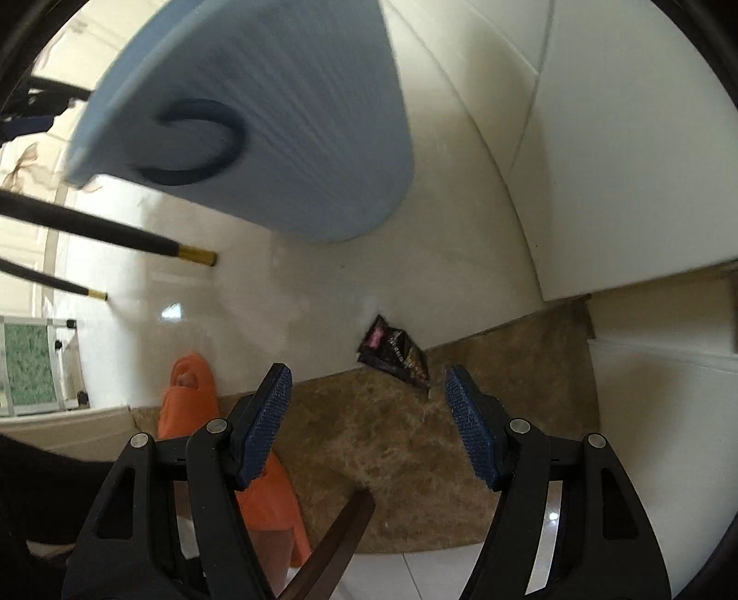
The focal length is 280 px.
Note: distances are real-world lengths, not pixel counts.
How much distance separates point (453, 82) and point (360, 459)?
0.471 metres

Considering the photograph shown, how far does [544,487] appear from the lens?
0.048 m

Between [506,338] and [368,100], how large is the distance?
0.239 m

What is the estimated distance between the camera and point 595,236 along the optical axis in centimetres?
12.2

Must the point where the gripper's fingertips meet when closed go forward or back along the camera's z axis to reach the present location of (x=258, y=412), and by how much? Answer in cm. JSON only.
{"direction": "back", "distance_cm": 4.7}

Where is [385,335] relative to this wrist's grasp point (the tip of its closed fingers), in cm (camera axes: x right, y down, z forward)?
(1.7, 0.1, 14.3)

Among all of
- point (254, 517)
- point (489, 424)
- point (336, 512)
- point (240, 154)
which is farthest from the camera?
point (336, 512)

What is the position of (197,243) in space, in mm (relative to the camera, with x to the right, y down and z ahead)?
(-263, -82, 380)

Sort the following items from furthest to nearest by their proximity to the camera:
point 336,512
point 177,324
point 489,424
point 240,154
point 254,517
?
point 177,324
point 336,512
point 254,517
point 240,154
point 489,424

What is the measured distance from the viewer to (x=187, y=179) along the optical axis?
0.331 ft

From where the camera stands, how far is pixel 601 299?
0.696 ft

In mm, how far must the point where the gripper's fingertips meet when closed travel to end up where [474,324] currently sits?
172

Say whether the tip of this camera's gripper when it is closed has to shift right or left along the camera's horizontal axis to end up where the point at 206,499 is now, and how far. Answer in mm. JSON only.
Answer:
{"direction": "left", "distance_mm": 38}

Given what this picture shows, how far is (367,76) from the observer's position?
10.5cm

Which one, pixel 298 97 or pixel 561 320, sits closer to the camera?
pixel 298 97

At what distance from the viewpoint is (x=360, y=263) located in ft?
0.986

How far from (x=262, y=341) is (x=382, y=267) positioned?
17.5cm

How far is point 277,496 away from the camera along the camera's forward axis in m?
0.272

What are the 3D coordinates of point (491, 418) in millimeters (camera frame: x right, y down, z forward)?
(40, 39, 78)

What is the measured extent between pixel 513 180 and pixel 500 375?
7.54 inches

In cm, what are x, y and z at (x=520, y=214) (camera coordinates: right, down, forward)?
(15.2, -8.1, 24.2)

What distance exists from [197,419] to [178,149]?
343mm

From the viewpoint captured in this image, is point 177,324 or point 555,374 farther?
point 177,324

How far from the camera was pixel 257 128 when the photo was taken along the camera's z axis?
0.308 ft

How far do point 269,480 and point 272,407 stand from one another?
27.5cm

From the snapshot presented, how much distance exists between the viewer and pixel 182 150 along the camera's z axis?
8.3cm

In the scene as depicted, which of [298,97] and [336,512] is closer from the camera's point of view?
[298,97]
